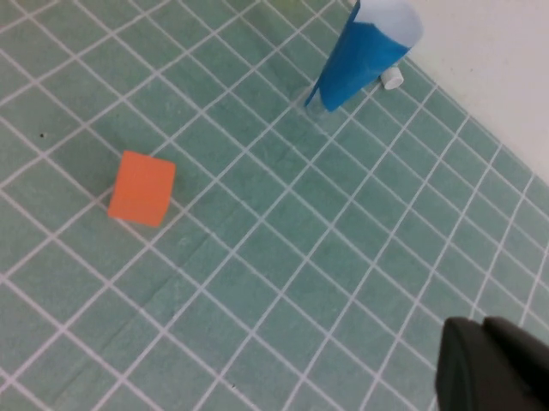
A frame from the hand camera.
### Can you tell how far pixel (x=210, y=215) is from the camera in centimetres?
40

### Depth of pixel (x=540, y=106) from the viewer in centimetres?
55

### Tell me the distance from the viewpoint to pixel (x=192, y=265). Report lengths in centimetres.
38

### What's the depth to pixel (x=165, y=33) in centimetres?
46

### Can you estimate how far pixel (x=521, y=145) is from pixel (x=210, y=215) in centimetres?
39

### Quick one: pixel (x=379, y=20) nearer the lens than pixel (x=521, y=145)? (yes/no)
Yes

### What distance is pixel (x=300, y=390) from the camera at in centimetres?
37

